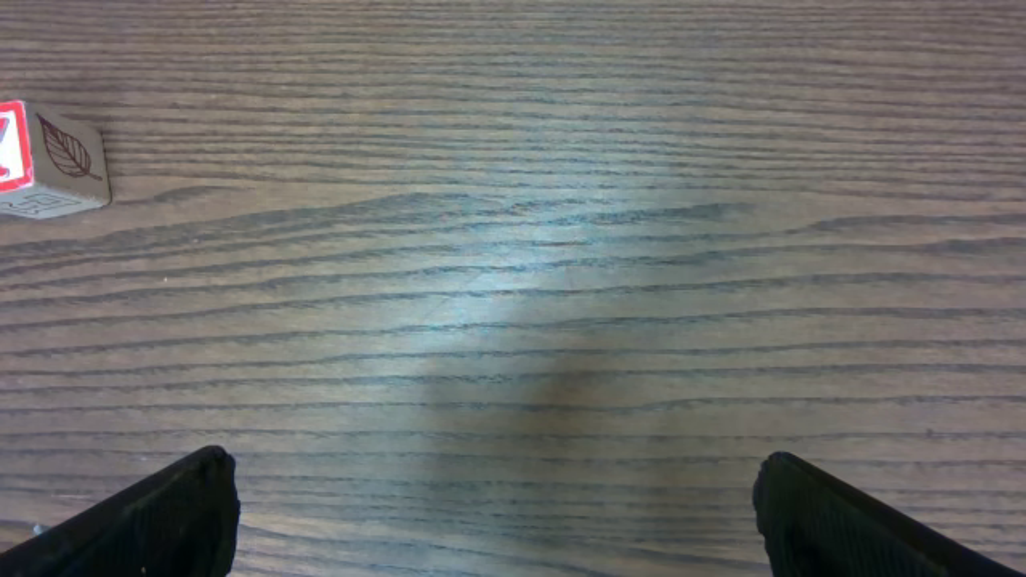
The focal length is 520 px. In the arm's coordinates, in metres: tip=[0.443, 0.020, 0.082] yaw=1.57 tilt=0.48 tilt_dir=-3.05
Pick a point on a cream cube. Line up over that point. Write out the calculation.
Cream cube: pixel (55, 185)
Going straight down, the gripper lands at: (520, 398)
Gap right in the image ≈ -0.158 m
Gap up in the image ≈ 0.072 m
Image right, in the arm's axes = (cos(yaw), sin(yaw)) = (cos(1.57), sin(1.57)) = (0.001, 1.000)
Image up, in the arm's axes = (-sin(yaw), cos(yaw)) = (-1.000, 0.001)
Move = gap right * image right + gap up * image up = -0.158 * (0.001, 1.000) + 0.072 * (-1.000, 0.001) = (-0.072, -0.158) m
Goal = tip + move = (0.443, 0.020) + (-0.072, -0.158) = (0.371, -0.138) m
Distance to move = sqrt((-0.072)^2 + (-0.158)^2) = 0.174 m
Lined up before the move (within 0.02 m)? 0.174 >= 0.02, so no
